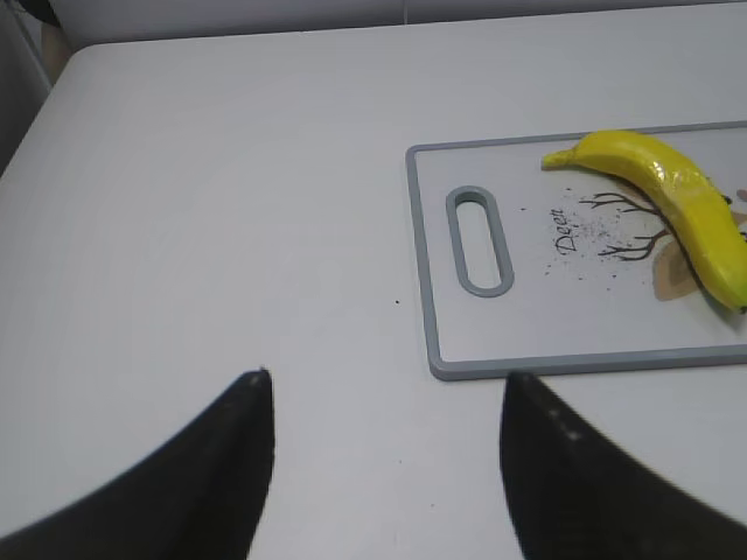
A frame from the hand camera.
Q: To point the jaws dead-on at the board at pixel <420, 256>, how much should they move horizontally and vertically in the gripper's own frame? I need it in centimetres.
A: To line the gripper up with the board at pixel <420, 256> in its own frame, it should move 2.9 centimeters right and 7.4 centimeters down.
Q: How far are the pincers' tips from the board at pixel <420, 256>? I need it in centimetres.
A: Measured from the fingertips, the board at pixel <420, 256> is 31.5 centimeters away.
